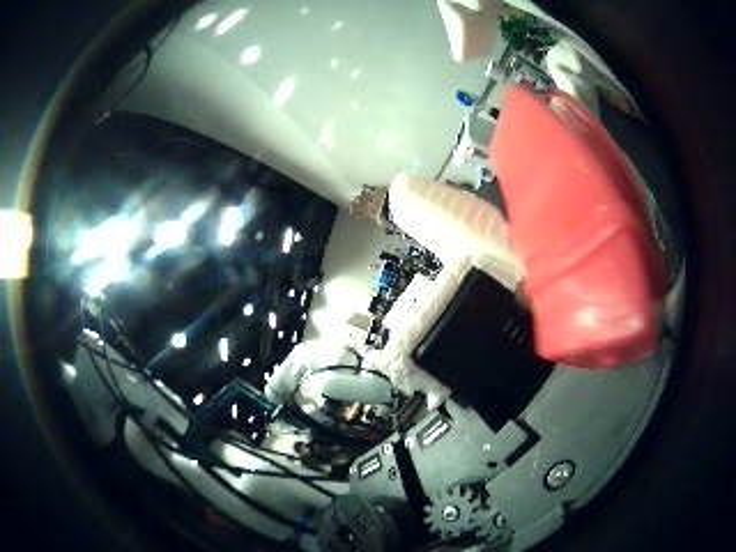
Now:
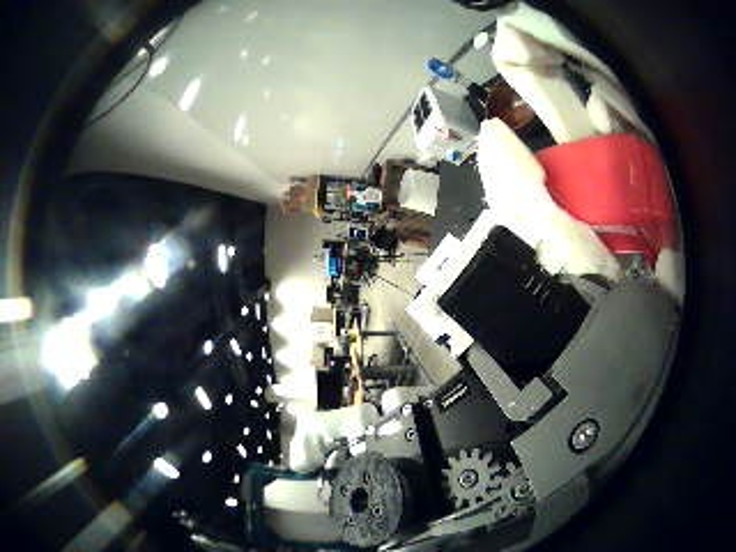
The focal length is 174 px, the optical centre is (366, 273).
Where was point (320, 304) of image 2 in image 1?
[362, 311]
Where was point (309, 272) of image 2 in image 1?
[361, 278]
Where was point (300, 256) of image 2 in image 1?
[358, 261]
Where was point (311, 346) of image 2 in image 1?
[341, 346]
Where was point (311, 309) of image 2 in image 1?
[352, 313]
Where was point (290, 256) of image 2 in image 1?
[349, 258]
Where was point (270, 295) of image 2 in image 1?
[319, 288]
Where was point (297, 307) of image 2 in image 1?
[340, 306]
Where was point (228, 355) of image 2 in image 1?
[263, 324]
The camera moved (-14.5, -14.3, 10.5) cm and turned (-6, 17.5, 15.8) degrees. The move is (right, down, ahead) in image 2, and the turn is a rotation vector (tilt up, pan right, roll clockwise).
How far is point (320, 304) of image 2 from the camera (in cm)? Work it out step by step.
Same point in image 1: (362, 311)
Lens distortion: small
With the camera's turn undone = (362, 311) rotated by (6, -17.5, -15.8) degrees = (317, 301)
Shift in x = 317 - 320 = -3 px, too small to triangulate
Depth ≈ 627.0 cm
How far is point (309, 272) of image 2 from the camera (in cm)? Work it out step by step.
Same point in image 1: (361, 278)
Lens distortion: small
With the camera's turn undone = (361, 278) rotated by (6, -17.5, -15.8) degrees = (305, 268)
Shift in x = 305 - 309 = -4 px, too small to triangulate
Depth ≈ 615.4 cm
